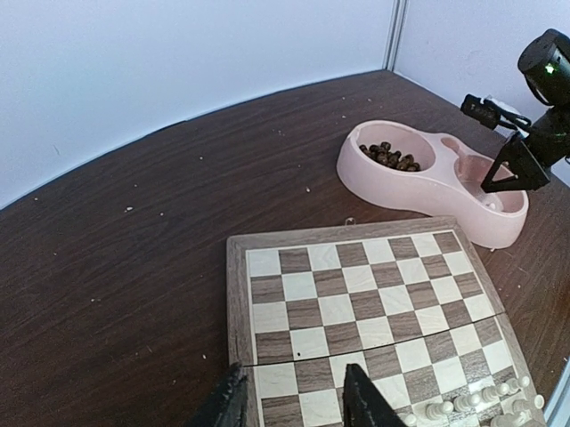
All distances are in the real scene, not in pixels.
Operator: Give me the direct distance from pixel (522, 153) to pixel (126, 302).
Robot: 47.8 cm
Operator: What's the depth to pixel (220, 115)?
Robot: 54.4 cm
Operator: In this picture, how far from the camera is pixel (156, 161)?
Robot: 44.7 cm
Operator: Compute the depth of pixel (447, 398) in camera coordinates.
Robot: 21.0 cm
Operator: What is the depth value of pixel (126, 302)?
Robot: 28.7 cm
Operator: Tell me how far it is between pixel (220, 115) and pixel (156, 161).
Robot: 16.7 cm
